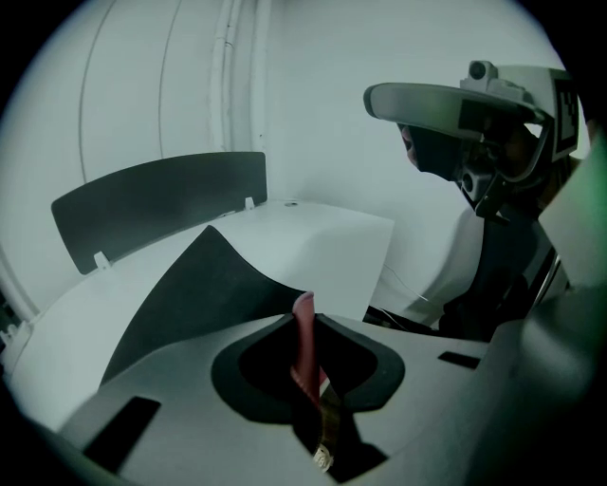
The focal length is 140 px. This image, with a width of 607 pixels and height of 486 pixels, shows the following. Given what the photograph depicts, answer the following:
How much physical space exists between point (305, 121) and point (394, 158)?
474mm

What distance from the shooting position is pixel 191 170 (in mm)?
417

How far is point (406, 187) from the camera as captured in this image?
0.526 meters

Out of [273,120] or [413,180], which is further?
[273,120]

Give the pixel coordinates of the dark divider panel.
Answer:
[162, 200]

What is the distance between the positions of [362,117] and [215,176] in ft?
2.236

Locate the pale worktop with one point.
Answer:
(47, 343)

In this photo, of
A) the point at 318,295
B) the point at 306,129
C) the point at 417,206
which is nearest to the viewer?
the point at 318,295

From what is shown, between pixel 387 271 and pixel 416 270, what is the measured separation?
0.513ft

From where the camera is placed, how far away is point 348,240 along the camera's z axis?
0.415m

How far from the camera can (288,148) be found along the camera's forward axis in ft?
2.366

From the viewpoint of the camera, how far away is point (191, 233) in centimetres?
45.0

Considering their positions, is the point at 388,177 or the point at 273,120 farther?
the point at 273,120

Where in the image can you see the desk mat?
(305, 356)

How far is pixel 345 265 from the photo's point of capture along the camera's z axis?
1.042ft

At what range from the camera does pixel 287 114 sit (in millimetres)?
628

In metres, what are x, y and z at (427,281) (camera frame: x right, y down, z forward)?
(0.648, 0.208, 0.609)

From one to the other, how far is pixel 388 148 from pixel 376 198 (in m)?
0.232

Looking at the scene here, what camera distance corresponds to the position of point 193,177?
0.436m

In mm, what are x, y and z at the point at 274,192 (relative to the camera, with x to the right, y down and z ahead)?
(-200, -331, 902)
